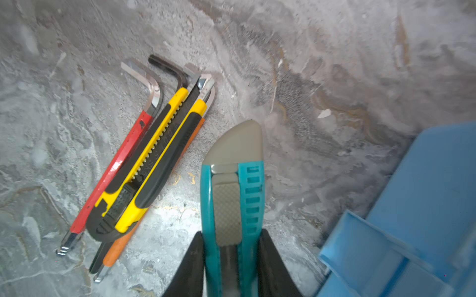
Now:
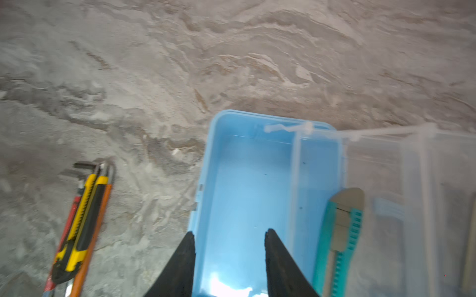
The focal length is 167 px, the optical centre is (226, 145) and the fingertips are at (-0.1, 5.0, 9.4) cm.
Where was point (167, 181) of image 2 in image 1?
[295, 157]
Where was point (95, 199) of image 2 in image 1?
[182, 136]
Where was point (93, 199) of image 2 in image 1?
[178, 135]
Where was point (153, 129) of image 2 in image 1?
[298, 57]
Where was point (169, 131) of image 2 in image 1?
[326, 73]
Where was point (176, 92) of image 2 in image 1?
[362, 5]
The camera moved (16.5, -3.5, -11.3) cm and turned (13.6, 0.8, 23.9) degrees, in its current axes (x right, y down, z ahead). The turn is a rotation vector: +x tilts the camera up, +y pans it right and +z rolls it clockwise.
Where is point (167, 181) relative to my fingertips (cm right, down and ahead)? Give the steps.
Match in image 1: (295, 157)
Lens distortion: small
With the camera's turn undone = (295, 157) rotated by (-13.6, -0.8, -23.9) degrees = (301, 167)
Disparity in x = 301 − 167 = 134 px
Pixels from centre = 301 − 226 = 75 px
Depth = (focal length × move right − pixels from centre × move ahead) ÷ disparity = (167 × 16.5 − 75 × (-11.3)) ÷ 134 = (2755.5 − (-847.5)) ÷ 134 = 3603 ÷ 134 = 26.9 cm
Right of the camera ≈ -9.5 cm
Down from the camera ≈ 5.4 cm
Offset = (right, down, depth) − fingertips = (-9.5, 5.4, 26.9) − (-0.1, 5.0, 9.4) = (-9.4, 0.4, 17.5) cm
Between the fingers? no
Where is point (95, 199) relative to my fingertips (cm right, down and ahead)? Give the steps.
Match in image 1: (182, 136)
Lens distortion: small
With the camera's turn undone = (182, 136) rotated by (-13.6, -0.8, -23.9) degrees = (187, 195)
Disparity in x = 187 − 95 = 92 px
Pixels from centre = 187 − 226 = -39 px
Depth = (focal length × move right − pixels from centre × move ahead) ÷ disparity = (167 × 16.5 − (-39) × (-11.3)) ÷ 92 = (2755.5 − 440.7) ÷ 92 = 2314.8 ÷ 92 = 25.2 cm
Right of the camera ≈ -19.8 cm
Down from the camera ≈ 7.7 cm
Offset = (right, down, depth) − fingertips = (-19.8, 7.7, 25.2) − (-0.1, 5.0, 9.4) = (-19.7, 2.7, 15.8) cm
Between the fingers? no
